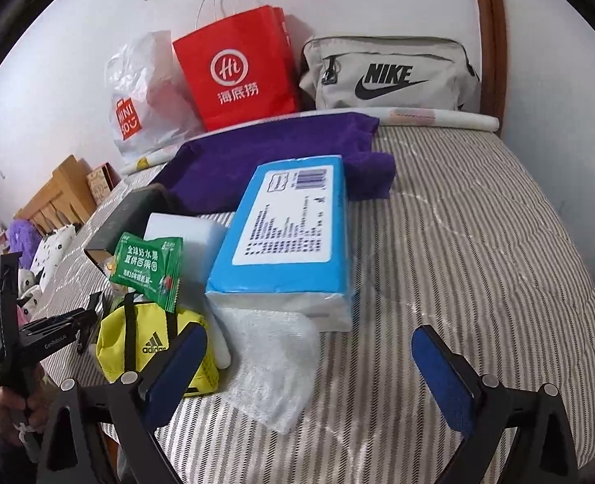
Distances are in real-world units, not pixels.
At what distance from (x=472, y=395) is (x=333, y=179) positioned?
0.183 metres

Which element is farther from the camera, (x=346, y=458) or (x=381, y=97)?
(x=381, y=97)

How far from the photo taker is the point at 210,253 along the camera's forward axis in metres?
0.189

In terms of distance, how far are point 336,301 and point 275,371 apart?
0.248 feet

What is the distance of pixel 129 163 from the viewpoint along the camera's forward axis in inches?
21.74

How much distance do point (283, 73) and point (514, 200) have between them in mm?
466

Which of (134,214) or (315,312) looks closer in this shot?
(315,312)

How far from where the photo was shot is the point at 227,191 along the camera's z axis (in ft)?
0.949

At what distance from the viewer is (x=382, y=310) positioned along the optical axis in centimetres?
17.8

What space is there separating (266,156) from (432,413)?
393mm

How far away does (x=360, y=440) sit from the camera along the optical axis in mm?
118

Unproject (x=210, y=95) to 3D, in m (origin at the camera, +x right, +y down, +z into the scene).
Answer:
(-0.198, -0.331, 0.474)

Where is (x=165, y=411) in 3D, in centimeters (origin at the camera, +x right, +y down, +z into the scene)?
(-4.7, 5.7, 6.3)

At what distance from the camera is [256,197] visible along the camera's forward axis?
210 millimetres

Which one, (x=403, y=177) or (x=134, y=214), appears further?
(x=403, y=177)

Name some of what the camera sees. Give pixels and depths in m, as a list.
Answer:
- blue tissue pack (287,234): 0.167 m
- Miniso plastic bag (140,108): 0.434 m
- red paper bag (234,79): 0.443 m
- grey Nike bag (389,75): 0.365 m
- purple towel (271,148): 0.406 m
- green snack packet (149,267): 0.189 m

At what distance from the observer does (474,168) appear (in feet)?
0.926

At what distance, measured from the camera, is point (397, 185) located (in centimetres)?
28.0
